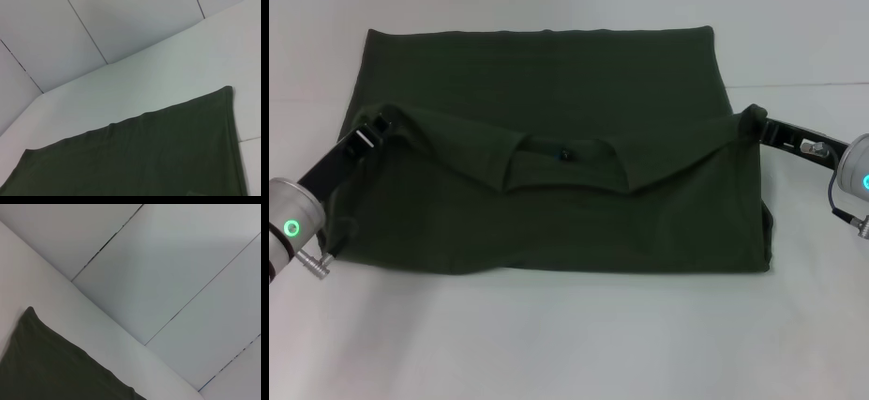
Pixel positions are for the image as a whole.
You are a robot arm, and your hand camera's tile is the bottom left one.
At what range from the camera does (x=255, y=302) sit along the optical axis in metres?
1.031

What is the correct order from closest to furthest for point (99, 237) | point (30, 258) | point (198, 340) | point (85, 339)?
point (85, 339), point (30, 258), point (99, 237), point (198, 340)

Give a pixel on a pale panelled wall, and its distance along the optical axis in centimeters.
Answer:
[171, 277], 94.1 centimeters

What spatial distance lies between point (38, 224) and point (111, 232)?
236mm

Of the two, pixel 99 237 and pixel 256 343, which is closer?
pixel 99 237

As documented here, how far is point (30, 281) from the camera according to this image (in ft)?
1.883

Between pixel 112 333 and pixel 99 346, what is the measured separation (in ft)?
0.611

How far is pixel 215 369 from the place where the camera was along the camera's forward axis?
110.0 cm

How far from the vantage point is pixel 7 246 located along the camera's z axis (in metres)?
0.637

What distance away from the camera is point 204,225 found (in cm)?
90.1

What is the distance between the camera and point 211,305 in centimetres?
100.3

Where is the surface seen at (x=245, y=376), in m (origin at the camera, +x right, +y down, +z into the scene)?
(0.478, 0.295, 1.014)

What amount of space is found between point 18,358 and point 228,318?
908 millimetres

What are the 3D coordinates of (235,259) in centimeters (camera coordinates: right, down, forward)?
(41.5, -16.8, 96.2)

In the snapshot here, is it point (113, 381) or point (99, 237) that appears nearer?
point (113, 381)

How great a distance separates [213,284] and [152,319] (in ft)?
0.901

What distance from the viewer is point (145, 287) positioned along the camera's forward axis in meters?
0.937

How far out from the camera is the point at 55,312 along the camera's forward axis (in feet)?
1.767
